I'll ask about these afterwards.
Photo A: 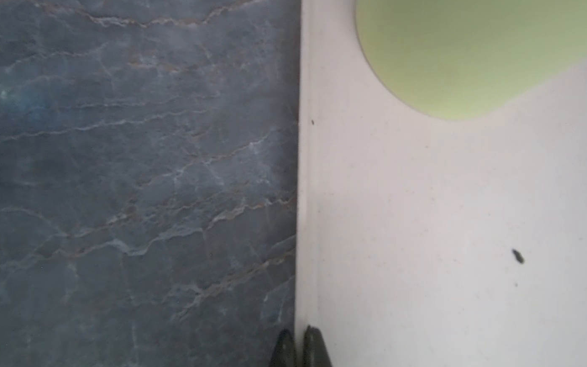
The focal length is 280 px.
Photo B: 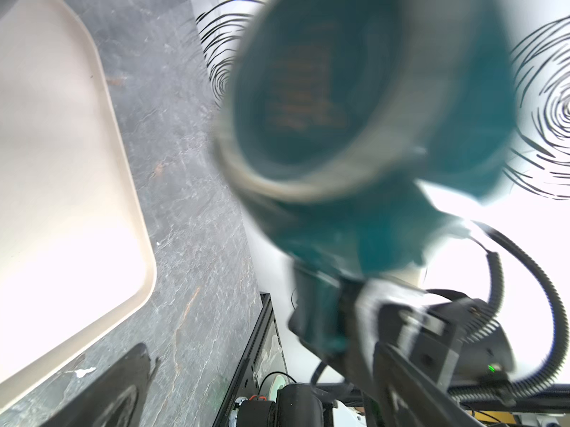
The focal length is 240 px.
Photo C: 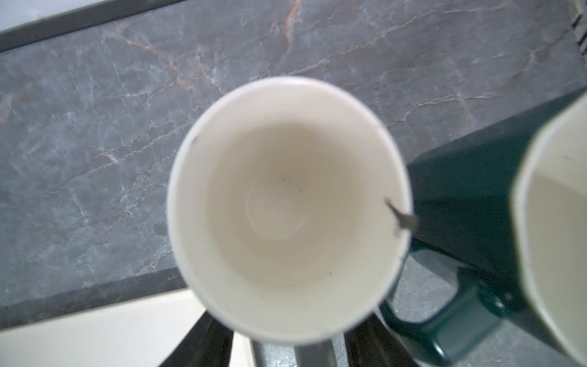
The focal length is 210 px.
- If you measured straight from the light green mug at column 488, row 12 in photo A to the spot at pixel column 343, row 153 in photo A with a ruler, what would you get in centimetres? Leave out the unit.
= 5.9
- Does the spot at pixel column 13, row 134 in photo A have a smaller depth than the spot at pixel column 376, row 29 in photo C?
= Yes.
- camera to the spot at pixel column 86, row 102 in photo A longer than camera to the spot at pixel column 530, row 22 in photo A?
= Yes.
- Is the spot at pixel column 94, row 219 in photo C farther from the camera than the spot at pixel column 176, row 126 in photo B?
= No.
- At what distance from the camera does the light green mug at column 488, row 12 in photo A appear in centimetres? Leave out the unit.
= 7.1
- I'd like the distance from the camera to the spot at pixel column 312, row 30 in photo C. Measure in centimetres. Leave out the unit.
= 17.9
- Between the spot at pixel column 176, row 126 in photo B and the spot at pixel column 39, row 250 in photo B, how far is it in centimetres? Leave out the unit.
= 25.7
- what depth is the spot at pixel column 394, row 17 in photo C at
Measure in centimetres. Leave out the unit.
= 17.8
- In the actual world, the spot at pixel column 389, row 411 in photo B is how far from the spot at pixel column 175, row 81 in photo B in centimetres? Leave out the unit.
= 45.3
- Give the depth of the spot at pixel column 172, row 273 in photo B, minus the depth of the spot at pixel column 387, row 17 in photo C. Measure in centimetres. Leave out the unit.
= 11.6
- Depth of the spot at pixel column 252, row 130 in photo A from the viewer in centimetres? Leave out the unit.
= 11.2
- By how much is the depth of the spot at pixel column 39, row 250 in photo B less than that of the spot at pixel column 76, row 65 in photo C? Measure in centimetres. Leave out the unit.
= 3.0
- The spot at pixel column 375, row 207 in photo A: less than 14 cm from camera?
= Yes.
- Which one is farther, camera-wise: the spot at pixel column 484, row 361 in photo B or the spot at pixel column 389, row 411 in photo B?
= spot at pixel column 484, row 361 in photo B
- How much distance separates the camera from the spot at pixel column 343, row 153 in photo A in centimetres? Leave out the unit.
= 11.0
